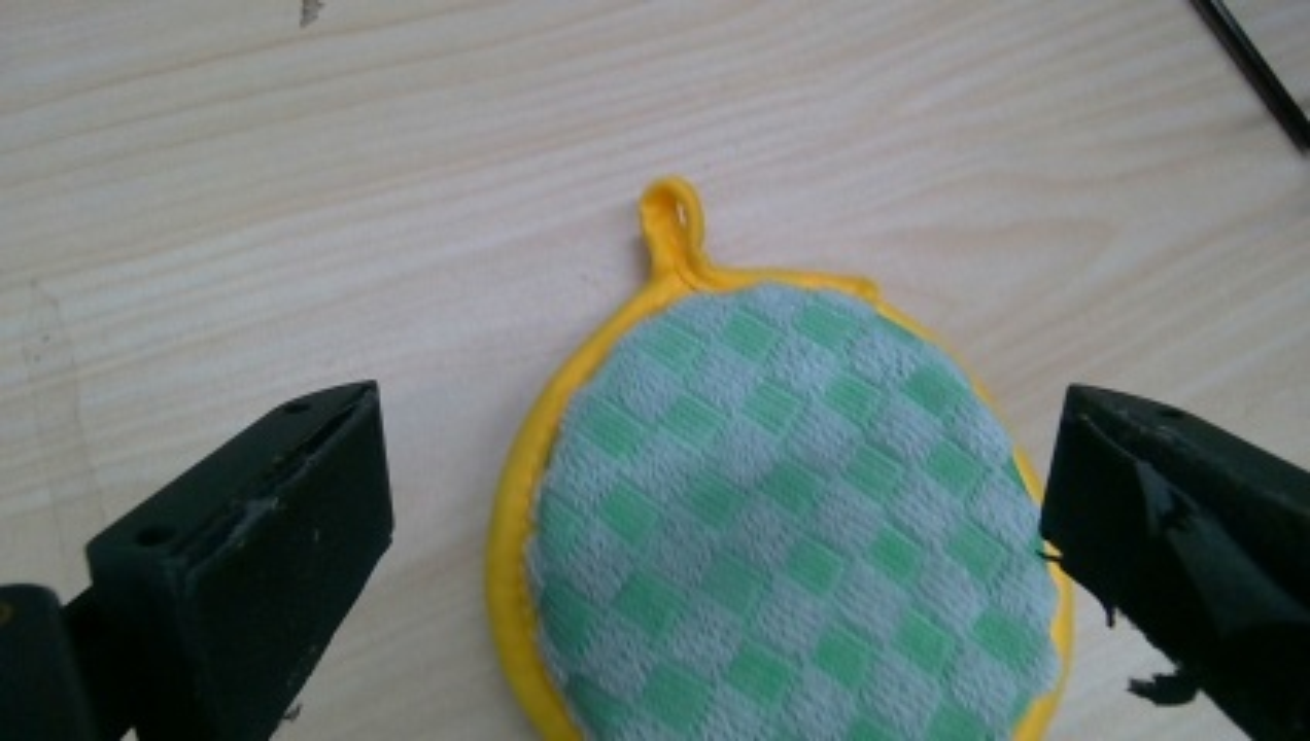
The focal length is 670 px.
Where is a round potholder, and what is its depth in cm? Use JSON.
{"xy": [789, 523], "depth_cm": 13.2}
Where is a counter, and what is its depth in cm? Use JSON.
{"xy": [310, 199], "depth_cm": 17.6}
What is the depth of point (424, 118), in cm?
18.5
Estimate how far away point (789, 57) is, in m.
0.199
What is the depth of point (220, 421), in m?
0.158
